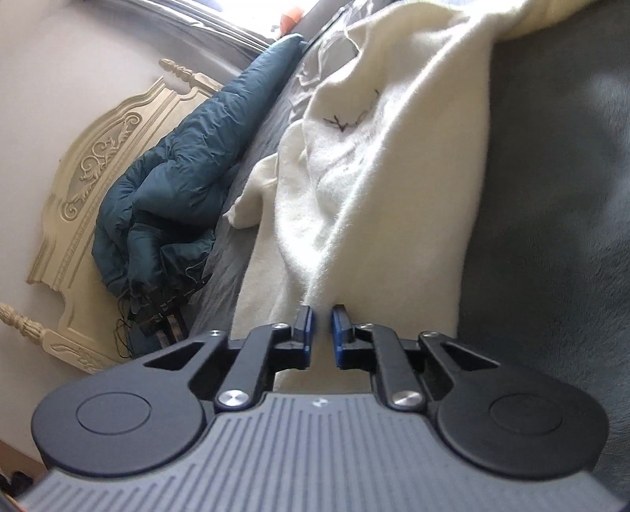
Q1. Distance of the spot at (420, 263) from the lens?
A1. 13.3 cm

Q2. By how much does the camera's distance to the spot at (148, 108) exceed its distance to the spot at (190, 136)?
A2. 42.0 cm

Q3. Give me the direct distance from the spot at (445, 102) to the spot at (148, 108).
A3. 180.0 cm

Q4. When you look at this photo, can you tell me which of the two, the spot at (226, 159) or the spot at (445, 102), is positioned farther away from the camera that took it?
A4. The spot at (226, 159)

Q5. Between the spot at (190, 136) and the spot at (420, 263), what's the distance?
A5. 105.3 cm

